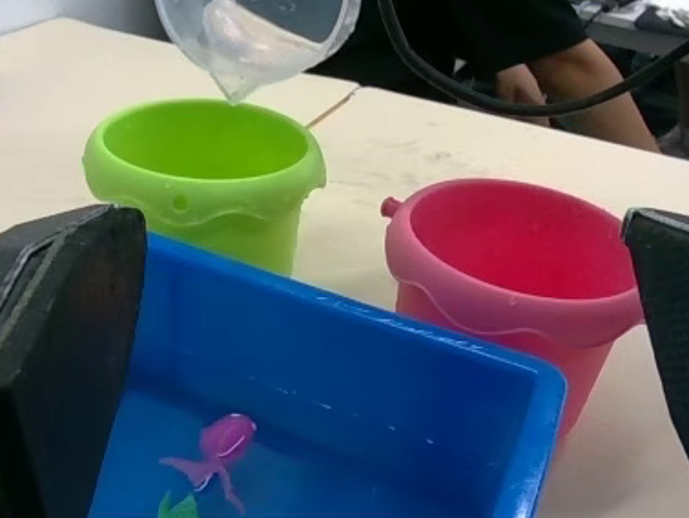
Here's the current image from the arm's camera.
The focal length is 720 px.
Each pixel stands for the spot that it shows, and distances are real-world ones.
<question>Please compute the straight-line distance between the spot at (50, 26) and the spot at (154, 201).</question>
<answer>24.3 inches.</answer>
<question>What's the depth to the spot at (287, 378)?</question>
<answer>10.6 inches.</answer>
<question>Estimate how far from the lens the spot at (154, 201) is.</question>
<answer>11.7 inches.</answer>
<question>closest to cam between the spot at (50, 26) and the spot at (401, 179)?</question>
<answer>The spot at (401, 179).</answer>
